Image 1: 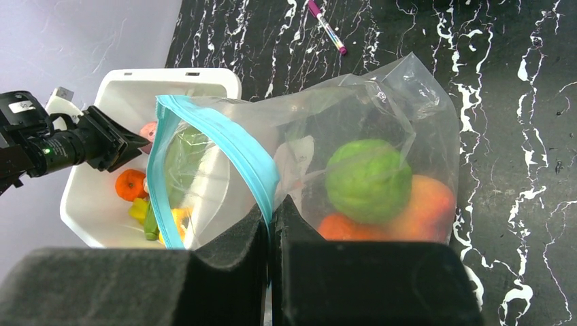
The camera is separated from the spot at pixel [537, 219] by 29.2 cm.
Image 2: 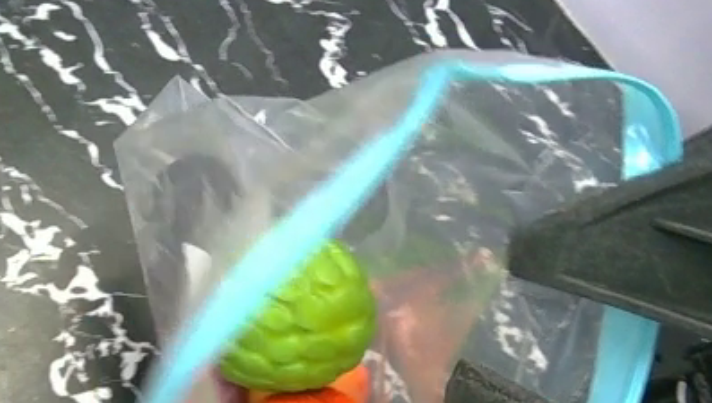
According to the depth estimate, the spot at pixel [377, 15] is 60.7 cm from the camera.
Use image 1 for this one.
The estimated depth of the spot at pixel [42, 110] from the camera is 42.9 cm.
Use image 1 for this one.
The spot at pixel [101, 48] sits 67.8 cm from the camera.
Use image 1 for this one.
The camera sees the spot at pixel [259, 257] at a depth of 9.5 cm.
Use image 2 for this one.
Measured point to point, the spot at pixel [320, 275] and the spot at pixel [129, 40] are 27.1 cm apart.
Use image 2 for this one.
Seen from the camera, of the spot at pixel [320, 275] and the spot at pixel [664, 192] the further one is the spot at pixel [320, 275].
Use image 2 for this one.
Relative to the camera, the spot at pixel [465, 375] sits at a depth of 14.1 cm.
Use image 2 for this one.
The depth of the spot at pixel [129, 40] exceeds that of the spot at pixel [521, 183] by 27.9 cm.
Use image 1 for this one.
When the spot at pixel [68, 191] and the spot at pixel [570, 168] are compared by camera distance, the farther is the spot at pixel [68, 191].
